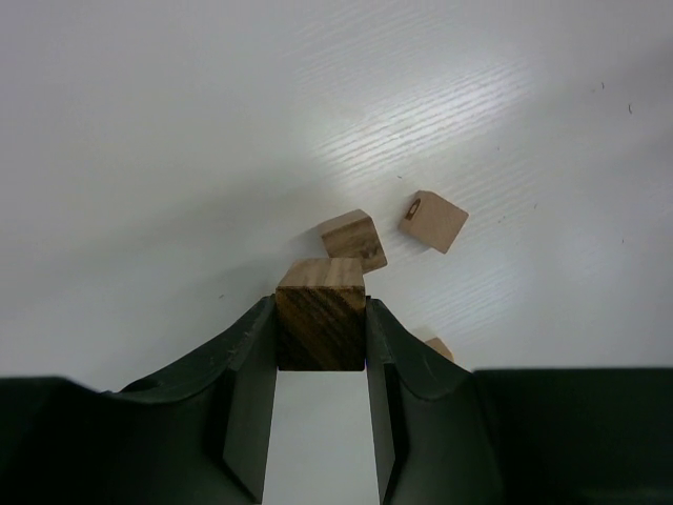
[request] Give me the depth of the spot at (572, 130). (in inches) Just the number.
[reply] 11.2
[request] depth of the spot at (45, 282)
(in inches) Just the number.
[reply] 11.0
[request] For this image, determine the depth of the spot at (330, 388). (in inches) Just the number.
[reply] 12.0
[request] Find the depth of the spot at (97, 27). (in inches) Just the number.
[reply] 10.0
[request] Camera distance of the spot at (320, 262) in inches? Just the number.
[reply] 6.8
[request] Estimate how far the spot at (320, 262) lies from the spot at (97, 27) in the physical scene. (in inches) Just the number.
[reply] 8.6
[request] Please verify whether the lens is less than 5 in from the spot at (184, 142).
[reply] nope
